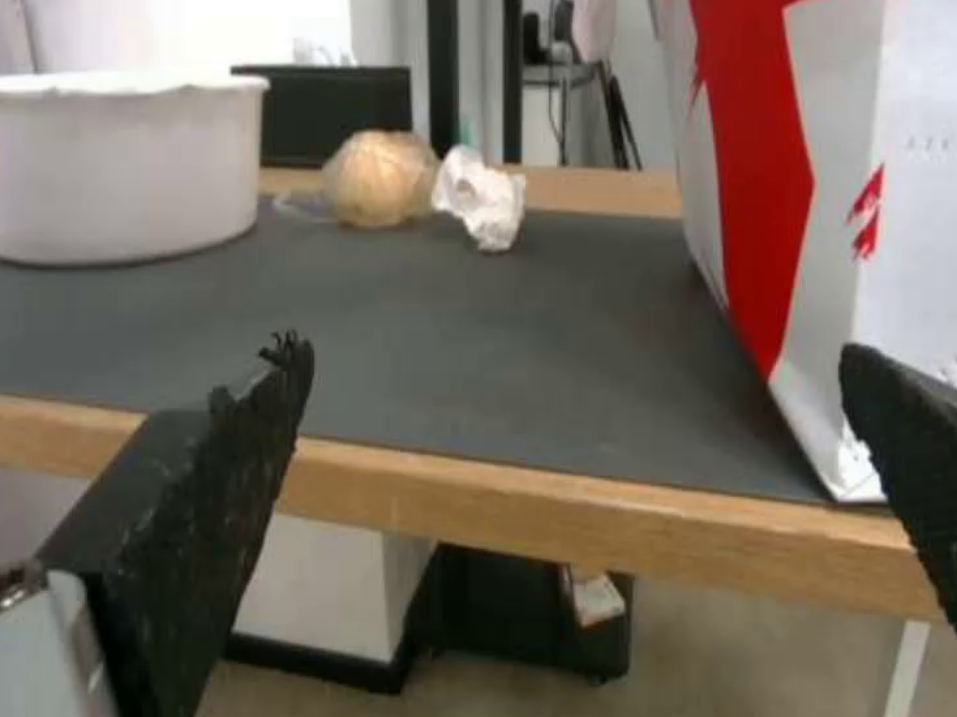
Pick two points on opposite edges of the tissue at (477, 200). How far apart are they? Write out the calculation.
True size ~ 7.5 cm
Edges: (437, 176), (520, 225)
Size in the image = sqrt((520 - 437)**2 + (225 - 176)**2) = 96 px
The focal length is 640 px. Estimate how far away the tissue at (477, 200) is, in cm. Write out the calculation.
Distance from the camera = focal length * true size / size in the image = 640 * 7.5 / 96 = 50.0 cm
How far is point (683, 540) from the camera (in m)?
0.23
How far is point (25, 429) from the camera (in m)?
0.29
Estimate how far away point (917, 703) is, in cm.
118.4
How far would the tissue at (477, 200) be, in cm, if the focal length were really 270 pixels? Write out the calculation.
Distance from the camera = focal length * true size / size in the image = 270 * 7.5 / 96 = 21.1 cm
